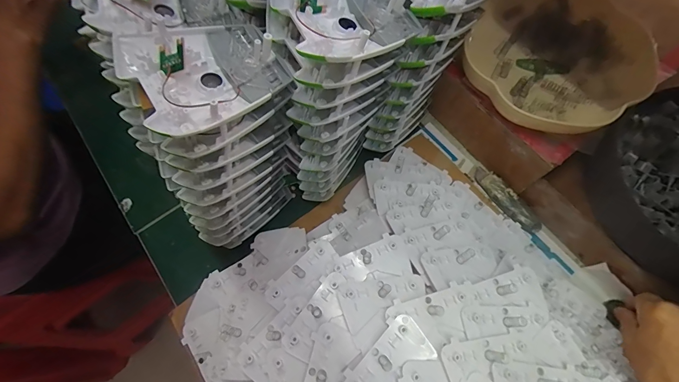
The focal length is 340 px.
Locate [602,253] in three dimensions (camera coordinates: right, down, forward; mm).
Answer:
(296, 70, 379)

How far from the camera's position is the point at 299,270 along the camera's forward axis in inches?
13.71

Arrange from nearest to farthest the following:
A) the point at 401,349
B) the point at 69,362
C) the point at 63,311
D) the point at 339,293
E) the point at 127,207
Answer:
the point at 401,349 < the point at 339,293 < the point at 127,207 < the point at 63,311 < the point at 69,362

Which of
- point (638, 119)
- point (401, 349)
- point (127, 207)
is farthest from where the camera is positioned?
point (127, 207)

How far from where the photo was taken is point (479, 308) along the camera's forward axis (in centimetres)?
31.0

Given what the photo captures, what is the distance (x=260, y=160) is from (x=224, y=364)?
202mm

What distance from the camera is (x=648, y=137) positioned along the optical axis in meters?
0.368

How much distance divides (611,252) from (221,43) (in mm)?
442

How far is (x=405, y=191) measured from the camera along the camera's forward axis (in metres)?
0.403

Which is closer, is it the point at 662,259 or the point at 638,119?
the point at 662,259

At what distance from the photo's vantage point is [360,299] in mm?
323

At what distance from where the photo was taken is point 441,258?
34.3cm

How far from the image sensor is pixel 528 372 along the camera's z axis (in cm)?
28.6

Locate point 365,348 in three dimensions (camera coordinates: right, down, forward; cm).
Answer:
(2.3, 14.1, 30.1)

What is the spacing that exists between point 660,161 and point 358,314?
1.230 feet

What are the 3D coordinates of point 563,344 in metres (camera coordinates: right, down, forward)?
(0.202, 0.138, 0.304)

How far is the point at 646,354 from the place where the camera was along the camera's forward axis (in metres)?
0.299

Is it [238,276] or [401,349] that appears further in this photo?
[238,276]

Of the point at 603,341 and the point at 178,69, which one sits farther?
the point at 603,341

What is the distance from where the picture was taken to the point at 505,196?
1.426 feet

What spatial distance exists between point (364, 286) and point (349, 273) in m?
0.020

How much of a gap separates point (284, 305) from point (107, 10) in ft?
0.976

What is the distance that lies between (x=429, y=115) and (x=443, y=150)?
56mm
